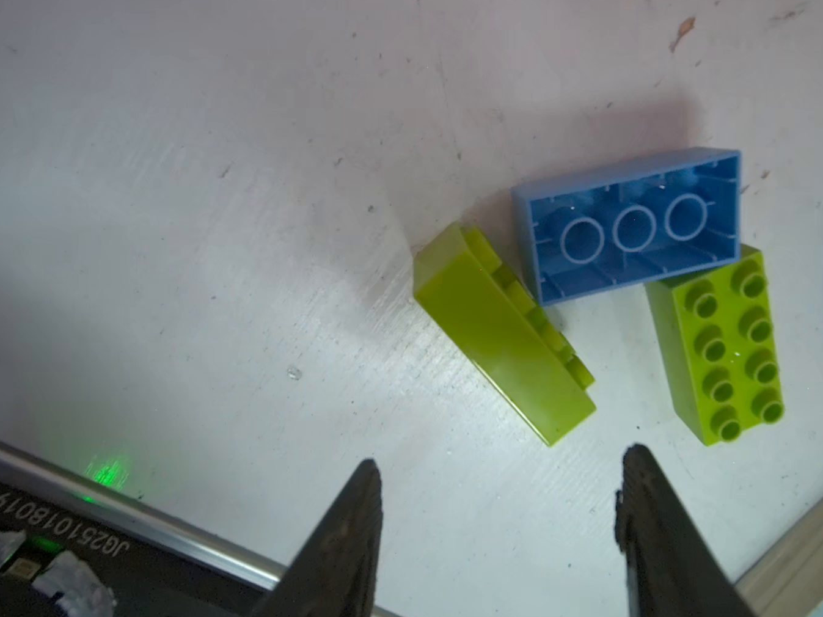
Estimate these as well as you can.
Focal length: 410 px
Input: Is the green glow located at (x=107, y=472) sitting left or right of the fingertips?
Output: Left
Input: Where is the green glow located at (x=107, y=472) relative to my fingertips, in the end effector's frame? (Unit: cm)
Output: Left by 12.6 cm, down by 4.3 cm, forward by 3.8 cm
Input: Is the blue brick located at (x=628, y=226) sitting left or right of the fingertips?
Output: Right
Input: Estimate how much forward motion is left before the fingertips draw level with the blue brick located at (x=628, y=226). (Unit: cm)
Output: 5.3 cm
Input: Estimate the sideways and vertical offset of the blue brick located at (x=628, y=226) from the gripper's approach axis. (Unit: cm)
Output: Right by 5.0 cm, up by 3.8 cm
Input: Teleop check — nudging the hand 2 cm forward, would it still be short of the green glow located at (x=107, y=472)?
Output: Yes
